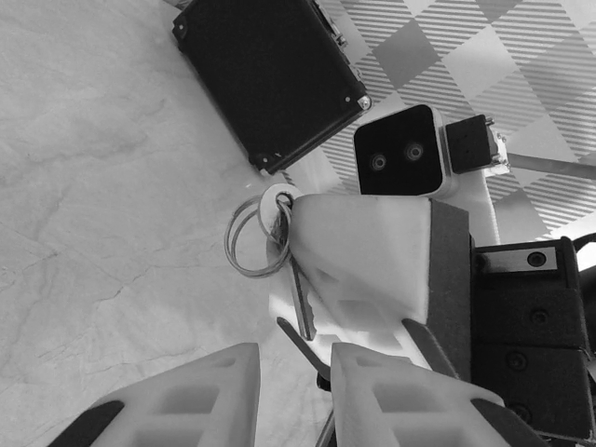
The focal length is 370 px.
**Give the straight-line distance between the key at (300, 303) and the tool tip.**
about 0.015 m

